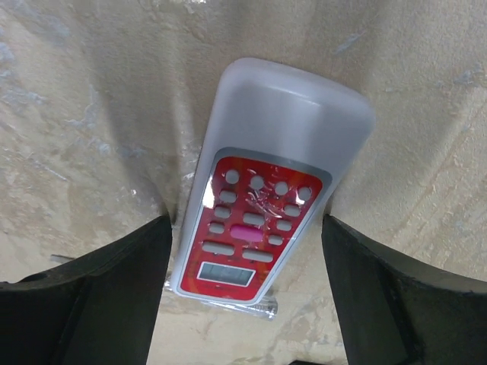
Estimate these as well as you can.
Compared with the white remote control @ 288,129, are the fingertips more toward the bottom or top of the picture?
The fingertips are nearer the bottom of the picture than the white remote control @ 288,129.
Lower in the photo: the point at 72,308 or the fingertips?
The point at 72,308 is lower in the photo.
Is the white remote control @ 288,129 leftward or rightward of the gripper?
Going by the photo, right.
